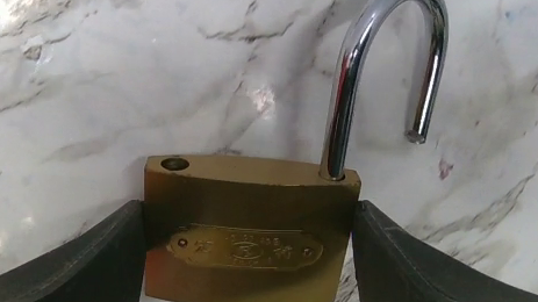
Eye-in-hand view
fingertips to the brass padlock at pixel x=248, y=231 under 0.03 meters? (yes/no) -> yes
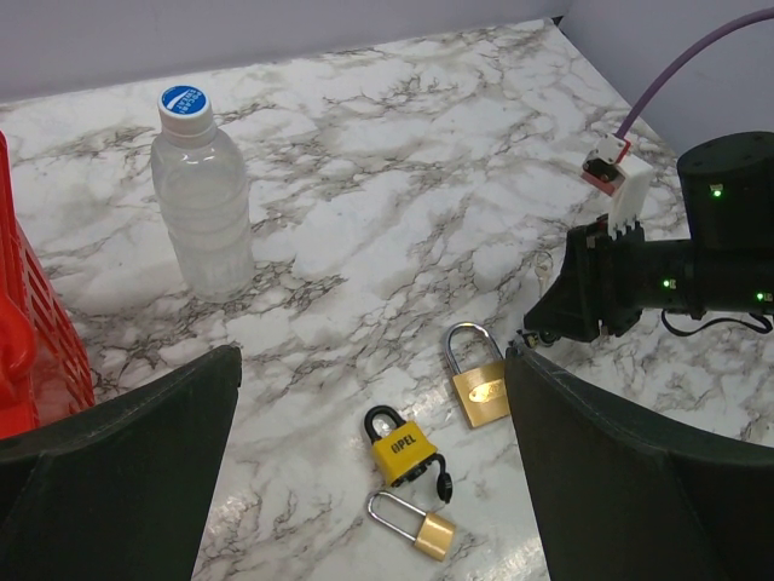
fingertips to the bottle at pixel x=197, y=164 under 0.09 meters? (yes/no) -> no
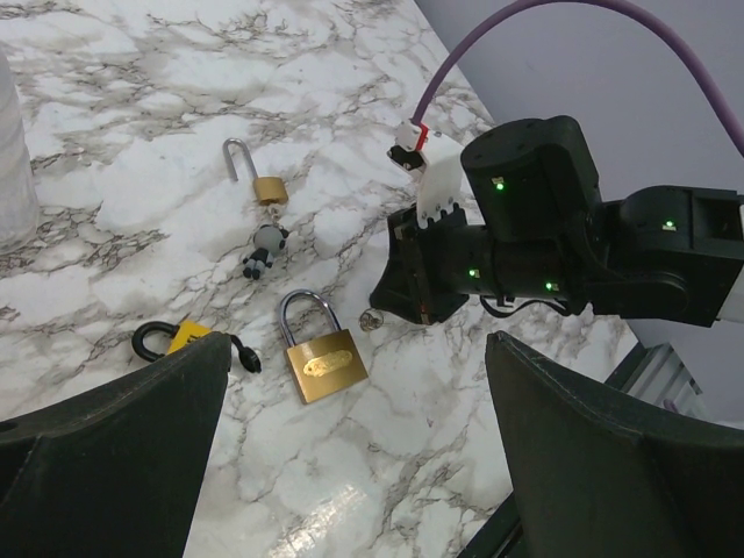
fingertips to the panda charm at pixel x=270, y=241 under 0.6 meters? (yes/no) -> yes
